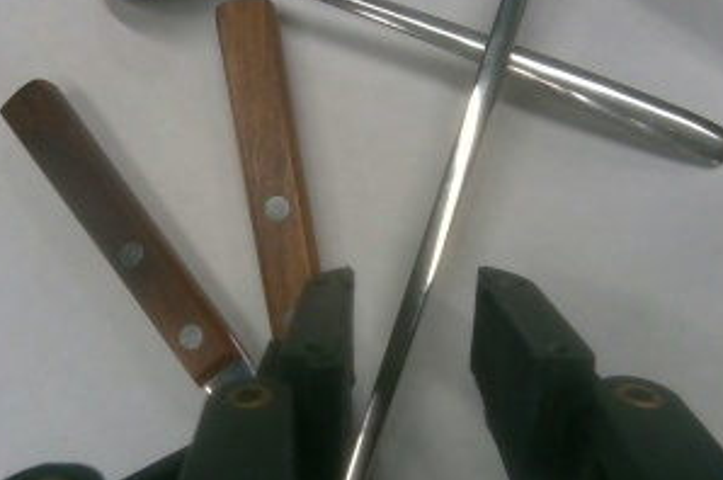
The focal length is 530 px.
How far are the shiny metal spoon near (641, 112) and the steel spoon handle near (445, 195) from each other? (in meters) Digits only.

0.052

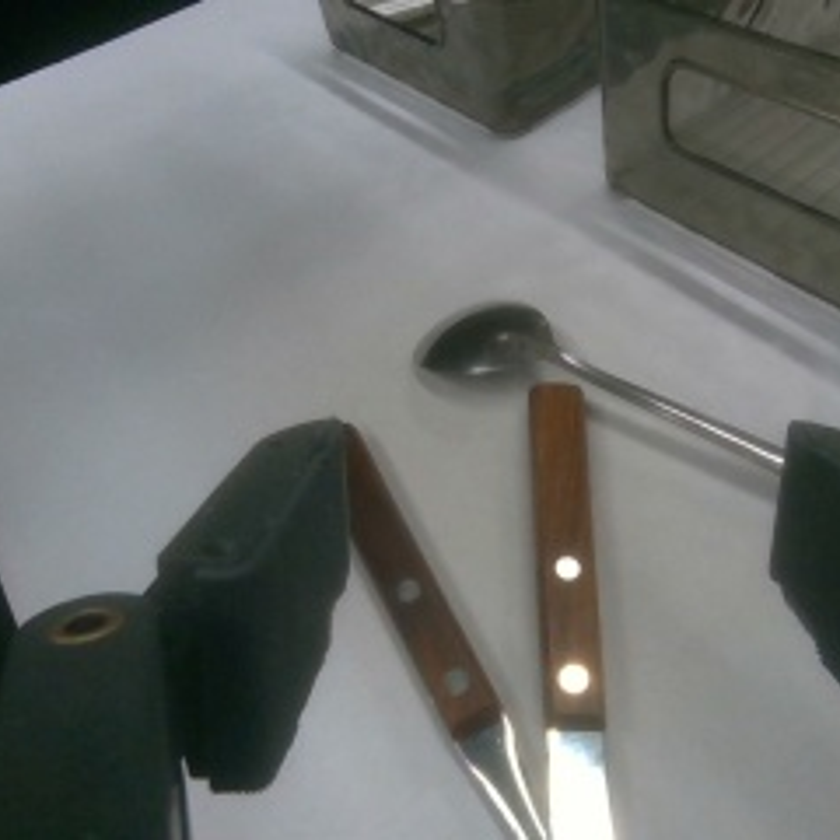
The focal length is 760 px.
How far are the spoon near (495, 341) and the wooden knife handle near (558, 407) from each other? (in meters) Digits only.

0.036

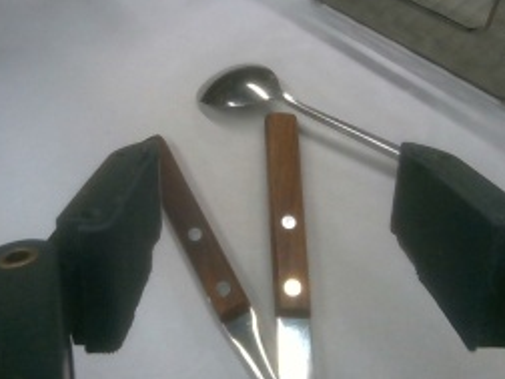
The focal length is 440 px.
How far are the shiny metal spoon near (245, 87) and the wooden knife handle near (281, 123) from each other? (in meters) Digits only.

0.033

